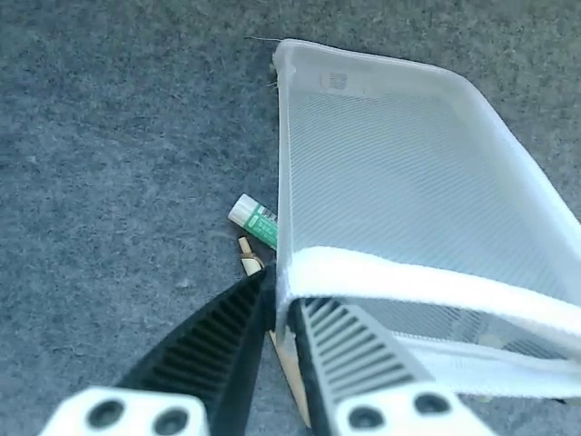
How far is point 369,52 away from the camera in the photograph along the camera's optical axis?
0.285m

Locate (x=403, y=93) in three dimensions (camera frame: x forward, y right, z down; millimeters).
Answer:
(276, 76, -83)

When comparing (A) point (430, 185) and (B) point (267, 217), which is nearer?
(A) point (430, 185)

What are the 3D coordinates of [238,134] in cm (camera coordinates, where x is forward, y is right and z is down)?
(28.5, -3.6, -5.7)

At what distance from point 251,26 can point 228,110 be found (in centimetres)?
5.9

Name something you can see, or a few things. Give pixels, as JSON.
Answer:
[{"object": "white mesh pouch", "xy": [398, 200]}]

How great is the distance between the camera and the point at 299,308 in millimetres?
115

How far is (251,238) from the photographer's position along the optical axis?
286 mm

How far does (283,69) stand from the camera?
0.278m

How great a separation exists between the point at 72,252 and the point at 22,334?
67 mm

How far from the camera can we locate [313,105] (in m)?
0.268

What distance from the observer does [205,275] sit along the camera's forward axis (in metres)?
0.287

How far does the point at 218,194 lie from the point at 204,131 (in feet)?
0.148

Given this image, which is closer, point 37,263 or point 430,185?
point 430,185

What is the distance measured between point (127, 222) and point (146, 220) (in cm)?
1.3

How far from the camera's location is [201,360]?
0.301 feet

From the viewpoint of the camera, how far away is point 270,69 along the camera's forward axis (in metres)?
0.284
